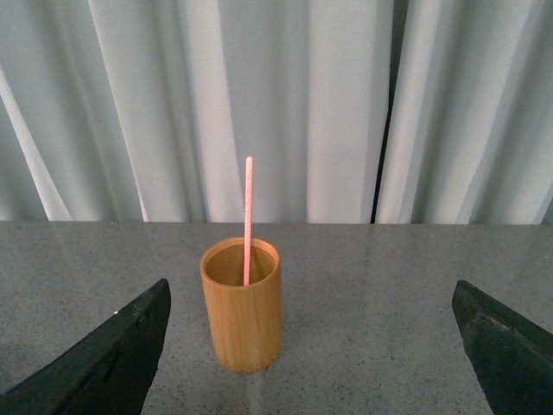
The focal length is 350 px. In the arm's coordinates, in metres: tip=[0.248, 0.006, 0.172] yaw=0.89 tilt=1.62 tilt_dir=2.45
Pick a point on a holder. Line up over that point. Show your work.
Holder: pixel (243, 328)
Spot straight below the gripper: below the picture
Gap right in the picture: about -0.047 m
Gap up in the picture: about 0.171 m
Picture right, in the arm's axes = (cos(yaw), sin(yaw)) = (cos(0.89), sin(0.89)) = (0.629, 0.777)
Picture up, in the arm's axes = (-sin(yaw), cos(yaw)) = (-0.777, 0.629)
Move = gap right * picture right + gap up * picture up = -0.047 * (0.629, 0.777) + 0.171 * (-0.777, 0.629) = (-0.162, 0.071) m
New position = tip + move = (0.248, 0.006) + (-0.162, 0.071) = (0.086, 0.077) m
Distance to move = sqrt((-0.162)^2 + 0.071^2) = 0.177 m
Lined up to begin with (within 0.02 m)? 0.177 >= 0.02, so no
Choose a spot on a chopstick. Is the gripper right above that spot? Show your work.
Chopstick: pixel (249, 217)
Spot straight below the gripper: below the picture
Gap right in the picture: about -0.041 m
Gap up in the picture: about 0.248 m
Picture right, in the arm's axes = (cos(yaw), sin(yaw)) = (cos(0.89), sin(0.89)) = (0.629, 0.777)
Picture up, in the arm's axes = (-sin(yaw), cos(yaw)) = (-0.777, 0.629)
Move = gap right * picture right + gap up * picture up = -0.041 * (0.629, 0.777) + 0.248 * (-0.777, 0.629) = (-0.218, 0.124) m
New position = tip + move = (0.248, 0.006) + (-0.218, 0.124) = (0.030, 0.130) m
Distance to move = sqrt((-0.218)^2 + 0.124^2) = 0.251 m
Lined up (within 0.02 m)? 0.251 >= 0.02, so no
